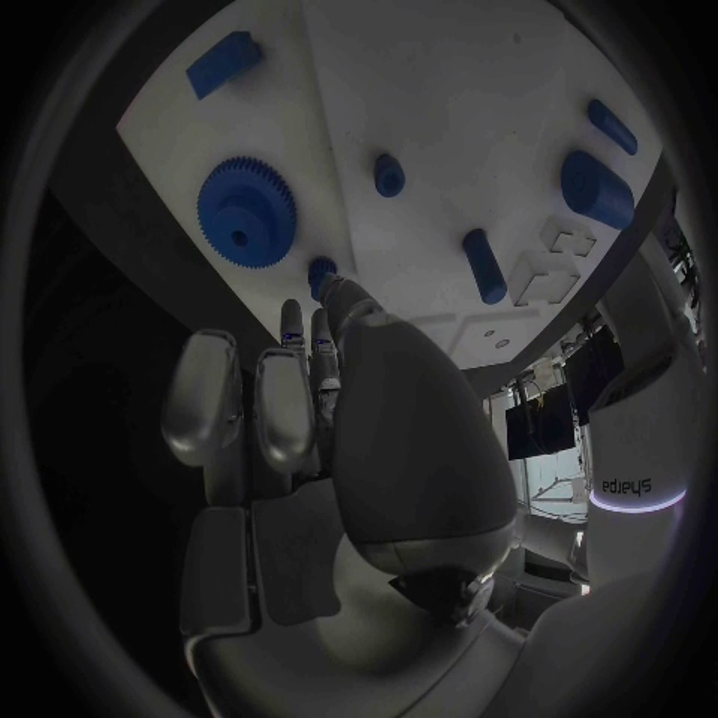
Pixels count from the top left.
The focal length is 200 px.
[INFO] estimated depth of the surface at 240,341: 0.23 metres.
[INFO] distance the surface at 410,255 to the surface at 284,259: 0.09 metres.
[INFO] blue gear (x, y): 247,210
